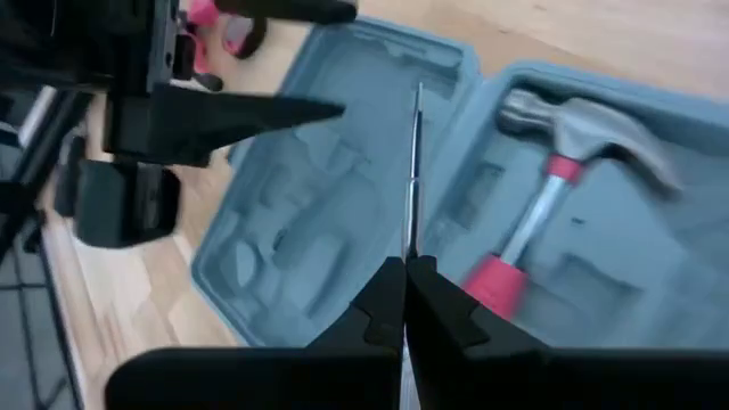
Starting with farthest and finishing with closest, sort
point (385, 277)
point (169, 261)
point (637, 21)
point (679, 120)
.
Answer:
point (169, 261) > point (637, 21) > point (679, 120) > point (385, 277)

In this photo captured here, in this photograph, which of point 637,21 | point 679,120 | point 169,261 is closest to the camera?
point 679,120

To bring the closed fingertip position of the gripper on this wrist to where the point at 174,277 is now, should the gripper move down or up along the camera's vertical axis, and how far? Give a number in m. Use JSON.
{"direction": "down", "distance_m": 0.041}

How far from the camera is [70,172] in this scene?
0.421 metres

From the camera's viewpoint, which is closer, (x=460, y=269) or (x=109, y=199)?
(x=109, y=199)

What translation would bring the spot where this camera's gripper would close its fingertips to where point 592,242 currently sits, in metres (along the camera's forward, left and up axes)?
(0.033, -0.077, 0.005)

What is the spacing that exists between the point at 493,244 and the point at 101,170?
0.522ft

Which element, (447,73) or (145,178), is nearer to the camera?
(145,178)

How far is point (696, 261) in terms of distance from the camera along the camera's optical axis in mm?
126

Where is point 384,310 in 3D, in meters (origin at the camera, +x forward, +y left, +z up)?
(0.071, -0.003, -0.020)

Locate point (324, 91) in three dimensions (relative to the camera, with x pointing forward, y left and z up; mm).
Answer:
(252, 29, 78)

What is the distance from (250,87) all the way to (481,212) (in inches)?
9.00

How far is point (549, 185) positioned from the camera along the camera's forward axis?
15.4 cm

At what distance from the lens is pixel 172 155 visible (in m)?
0.149

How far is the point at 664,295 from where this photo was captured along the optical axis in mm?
128

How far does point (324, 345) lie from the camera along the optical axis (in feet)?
0.186

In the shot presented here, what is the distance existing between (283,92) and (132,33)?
11.9 cm

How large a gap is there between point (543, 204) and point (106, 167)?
0.172 metres

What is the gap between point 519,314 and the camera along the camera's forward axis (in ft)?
0.523

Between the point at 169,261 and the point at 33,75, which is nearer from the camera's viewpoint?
the point at 33,75

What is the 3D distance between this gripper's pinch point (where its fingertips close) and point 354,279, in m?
0.092

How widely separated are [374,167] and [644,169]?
0.409 feet

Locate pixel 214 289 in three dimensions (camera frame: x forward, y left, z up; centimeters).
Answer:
(25.5, 10.4, -5.7)

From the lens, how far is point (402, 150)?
0.200 m

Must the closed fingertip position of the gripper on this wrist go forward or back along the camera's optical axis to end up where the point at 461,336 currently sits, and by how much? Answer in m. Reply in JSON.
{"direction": "back", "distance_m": 0.048}

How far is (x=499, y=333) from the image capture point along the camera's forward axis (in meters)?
0.062

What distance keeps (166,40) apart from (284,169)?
110 mm
